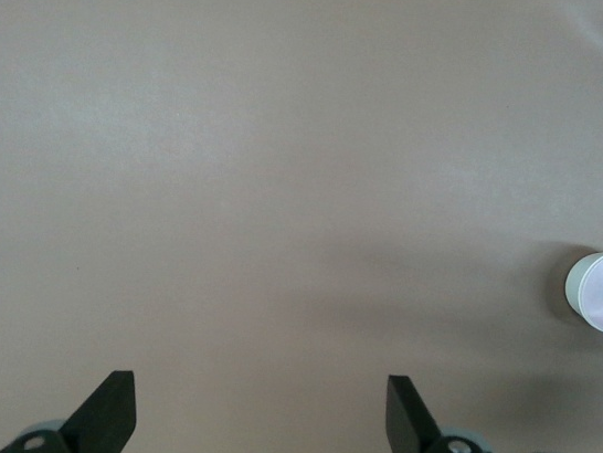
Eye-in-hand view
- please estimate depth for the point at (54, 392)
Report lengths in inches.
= 23.5
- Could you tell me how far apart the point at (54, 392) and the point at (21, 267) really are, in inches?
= 7.3
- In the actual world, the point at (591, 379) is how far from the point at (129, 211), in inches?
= 28.8
